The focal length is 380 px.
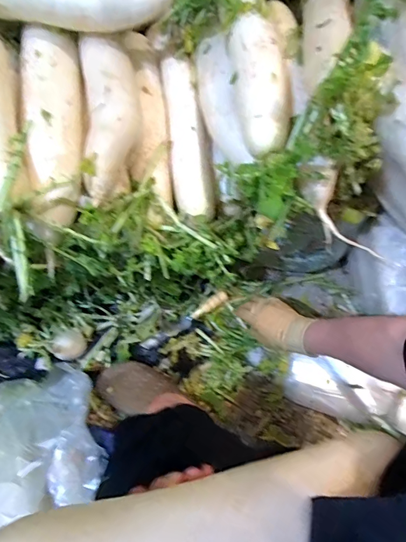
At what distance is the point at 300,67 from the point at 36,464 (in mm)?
577

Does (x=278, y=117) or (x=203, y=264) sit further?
(x=203, y=264)

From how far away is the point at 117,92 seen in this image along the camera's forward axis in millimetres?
487

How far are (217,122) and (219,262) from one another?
193 mm

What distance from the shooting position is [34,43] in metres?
0.508

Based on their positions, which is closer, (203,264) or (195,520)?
(195,520)

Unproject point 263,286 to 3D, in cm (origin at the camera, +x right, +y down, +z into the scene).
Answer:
(13.1, 3.4, 82.0)

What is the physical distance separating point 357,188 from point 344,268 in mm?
387

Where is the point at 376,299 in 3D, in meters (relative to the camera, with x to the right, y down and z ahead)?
(0.314, 0.052, 0.688)

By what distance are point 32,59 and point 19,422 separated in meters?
0.484

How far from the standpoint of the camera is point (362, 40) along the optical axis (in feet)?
1.142

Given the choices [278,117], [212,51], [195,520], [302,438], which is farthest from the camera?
[302,438]

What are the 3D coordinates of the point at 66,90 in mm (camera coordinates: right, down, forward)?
(-183, -242, 509)

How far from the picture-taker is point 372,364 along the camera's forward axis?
0.478m

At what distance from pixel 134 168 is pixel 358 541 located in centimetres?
48.5

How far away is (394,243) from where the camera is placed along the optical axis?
25.16 inches

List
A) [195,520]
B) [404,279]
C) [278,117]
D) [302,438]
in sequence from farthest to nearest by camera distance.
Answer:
[302,438]
[404,279]
[278,117]
[195,520]

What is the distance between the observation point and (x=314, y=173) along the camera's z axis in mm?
447

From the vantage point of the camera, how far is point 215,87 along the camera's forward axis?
51.9 centimetres

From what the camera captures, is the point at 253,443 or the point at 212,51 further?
the point at 253,443

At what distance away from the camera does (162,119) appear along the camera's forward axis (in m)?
0.568

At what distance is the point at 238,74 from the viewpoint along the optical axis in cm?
46.6

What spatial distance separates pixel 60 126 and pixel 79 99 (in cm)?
6.2
